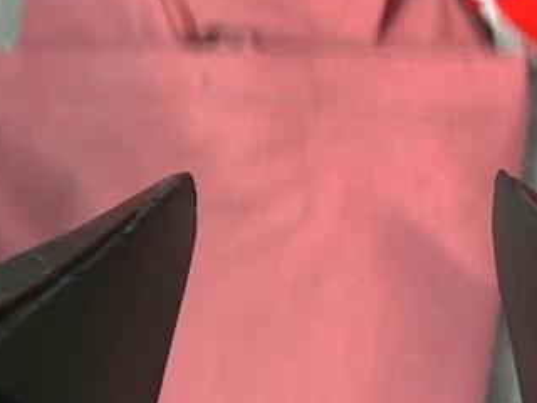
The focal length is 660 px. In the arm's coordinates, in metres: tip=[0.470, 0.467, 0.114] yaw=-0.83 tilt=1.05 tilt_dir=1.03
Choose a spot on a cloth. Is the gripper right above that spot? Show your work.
Cloth: pixel (244, 20)
Where the gripper would land: (462, 187)
Error right in the picture ≈ -0.080 m
Error up in the picture ≈ 0.062 m
Picture right, in the arm's axes = (cos(yaw), sin(yaw)) = (cos(-0.83), sin(-0.83)) = (0.675, -0.738)
Picture up, in the arm's axes = (-sin(yaw), cos(yaw)) = (0.738, 0.675)
Move = error right * picture right + error up * picture up = -0.080 * (0.675, -0.738) + 0.062 * (0.738, 0.675) = (-0.008, 0.101) m
Goal = tip + move = (0.470, 0.467) + (-0.008, 0.101) = (0.462, 0.568) m
Distance to move = sqrt((-0.008)^2 + 0.101^2) = 0.101 m
Lined up (within 0.02 m)? 0.101 >= 0.02, so no
